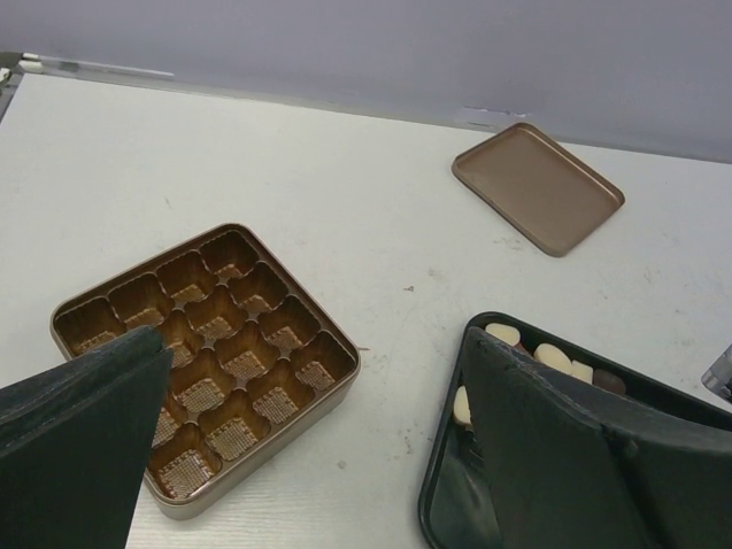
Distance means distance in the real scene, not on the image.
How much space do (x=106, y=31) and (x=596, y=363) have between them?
0.675 metres

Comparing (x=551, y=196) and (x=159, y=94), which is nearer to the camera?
(x=159, y=94)

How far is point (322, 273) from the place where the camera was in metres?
0.510

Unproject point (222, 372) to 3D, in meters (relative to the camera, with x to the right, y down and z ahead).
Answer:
(-0.115, 0.079, 0.389)

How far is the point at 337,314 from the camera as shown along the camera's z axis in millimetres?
488

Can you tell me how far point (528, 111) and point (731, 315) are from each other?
37.5 centimetres

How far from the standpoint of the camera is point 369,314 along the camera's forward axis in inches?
19.57

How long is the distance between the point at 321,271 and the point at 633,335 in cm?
35.2

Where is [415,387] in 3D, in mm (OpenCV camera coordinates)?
(45, 104, 463)

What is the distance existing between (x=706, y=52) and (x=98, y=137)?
792mm

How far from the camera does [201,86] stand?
646 mm

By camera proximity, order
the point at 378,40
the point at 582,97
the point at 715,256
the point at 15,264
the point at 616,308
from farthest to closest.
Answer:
the point at 582,97 → the point at 715,256 → the point at 378,40 → the point at 616,308 → the point at 15,264

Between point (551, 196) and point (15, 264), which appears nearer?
point (15, 264)

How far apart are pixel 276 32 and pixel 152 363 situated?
58.4 centimetres

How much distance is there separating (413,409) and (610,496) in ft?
1.275

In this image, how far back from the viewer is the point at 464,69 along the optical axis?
687mm

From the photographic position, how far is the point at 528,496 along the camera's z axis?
0.101 m

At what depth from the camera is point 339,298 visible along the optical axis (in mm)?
499

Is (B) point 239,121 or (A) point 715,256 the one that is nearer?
(B) point 239,121

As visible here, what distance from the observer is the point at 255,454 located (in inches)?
13.51

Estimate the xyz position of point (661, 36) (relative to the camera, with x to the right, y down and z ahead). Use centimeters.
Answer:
(38.3, -31.0, 67.6)

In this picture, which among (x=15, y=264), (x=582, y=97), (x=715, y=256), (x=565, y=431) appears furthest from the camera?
(x=582, y=97)

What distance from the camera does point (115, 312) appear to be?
38.4cm
